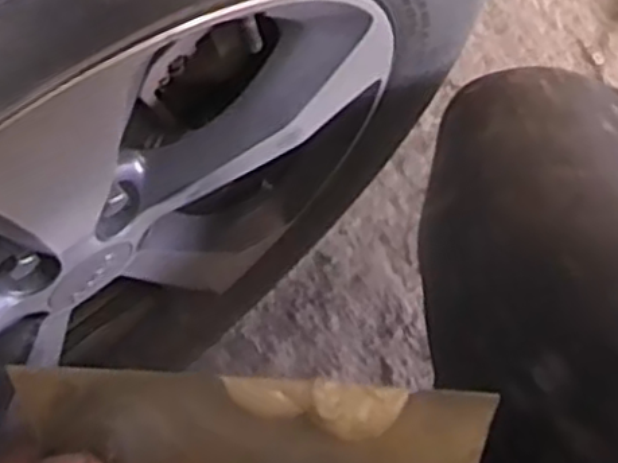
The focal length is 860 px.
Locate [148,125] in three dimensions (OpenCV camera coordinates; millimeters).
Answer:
(-109, -72, 576)

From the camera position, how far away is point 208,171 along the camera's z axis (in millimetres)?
540

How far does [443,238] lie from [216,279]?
0.218 m

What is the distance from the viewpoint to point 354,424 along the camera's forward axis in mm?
263

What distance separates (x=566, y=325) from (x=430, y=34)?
20.7 centimetres

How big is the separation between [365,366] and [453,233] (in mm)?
330

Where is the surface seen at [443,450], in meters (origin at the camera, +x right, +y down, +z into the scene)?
(0.042, 0.068, 0.279)

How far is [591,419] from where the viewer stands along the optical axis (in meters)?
0.546

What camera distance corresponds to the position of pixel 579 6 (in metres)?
1.071

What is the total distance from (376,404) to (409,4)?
1.022 feet

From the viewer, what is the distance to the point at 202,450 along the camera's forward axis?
277 mm

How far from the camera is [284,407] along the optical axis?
0.265 meters

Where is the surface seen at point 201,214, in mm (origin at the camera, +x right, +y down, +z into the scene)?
(-85, -14, 670)

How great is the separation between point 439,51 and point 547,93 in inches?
3.16

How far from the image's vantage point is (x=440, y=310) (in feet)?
2.125

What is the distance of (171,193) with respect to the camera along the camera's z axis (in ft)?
1.794

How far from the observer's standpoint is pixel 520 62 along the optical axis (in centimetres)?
103.6
